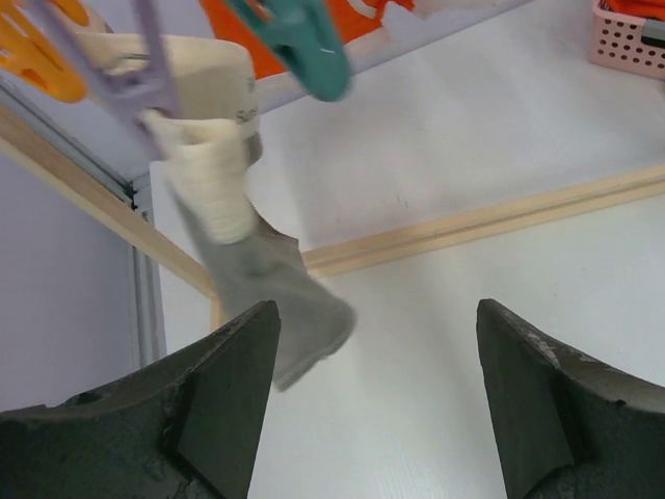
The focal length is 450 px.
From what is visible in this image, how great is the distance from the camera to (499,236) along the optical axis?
49.3 cm

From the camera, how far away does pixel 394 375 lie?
46.1cm

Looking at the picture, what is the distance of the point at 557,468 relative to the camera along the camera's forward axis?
0.076 m

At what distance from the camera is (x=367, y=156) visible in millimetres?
602

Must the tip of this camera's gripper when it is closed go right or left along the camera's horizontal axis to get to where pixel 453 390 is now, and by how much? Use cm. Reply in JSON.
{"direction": "right", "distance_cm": 10.6}

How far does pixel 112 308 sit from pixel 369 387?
37.5 cm

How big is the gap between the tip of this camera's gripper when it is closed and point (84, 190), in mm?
331

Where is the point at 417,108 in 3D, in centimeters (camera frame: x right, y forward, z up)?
(11.8, 61.5, 19.6)

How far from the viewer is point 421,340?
46.9 cm

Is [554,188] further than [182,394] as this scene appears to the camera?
Yes

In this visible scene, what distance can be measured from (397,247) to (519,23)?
40.3cm

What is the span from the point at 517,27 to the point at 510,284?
0.406 m

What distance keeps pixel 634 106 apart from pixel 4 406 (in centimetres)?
74.1

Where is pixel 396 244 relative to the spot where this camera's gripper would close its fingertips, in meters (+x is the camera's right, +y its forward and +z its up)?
(0.060, 0.366, 0.024)

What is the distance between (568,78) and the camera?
562mm

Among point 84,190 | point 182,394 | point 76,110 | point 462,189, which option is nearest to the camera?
point 182,394

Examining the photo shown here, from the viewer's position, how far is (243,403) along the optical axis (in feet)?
0.367

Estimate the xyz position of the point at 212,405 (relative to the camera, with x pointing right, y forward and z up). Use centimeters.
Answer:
(-2.4, 9.3, -3.2)

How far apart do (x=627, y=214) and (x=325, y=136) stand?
396 mm

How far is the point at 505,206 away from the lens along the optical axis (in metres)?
0.480

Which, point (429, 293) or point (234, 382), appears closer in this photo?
point (234, 382)

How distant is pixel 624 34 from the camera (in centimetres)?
49.6

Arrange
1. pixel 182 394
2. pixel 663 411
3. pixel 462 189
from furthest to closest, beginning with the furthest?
pixel 462 189, pixel 182 394, pixel 663 411

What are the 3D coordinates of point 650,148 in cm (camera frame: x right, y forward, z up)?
(37.2, 48.4, 11.9)

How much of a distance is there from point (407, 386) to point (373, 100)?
404 mm

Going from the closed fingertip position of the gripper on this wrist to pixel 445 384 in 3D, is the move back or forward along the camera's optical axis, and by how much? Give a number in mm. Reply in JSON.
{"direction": "forward", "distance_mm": 293}

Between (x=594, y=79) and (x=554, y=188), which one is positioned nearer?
(x=554, y=188)
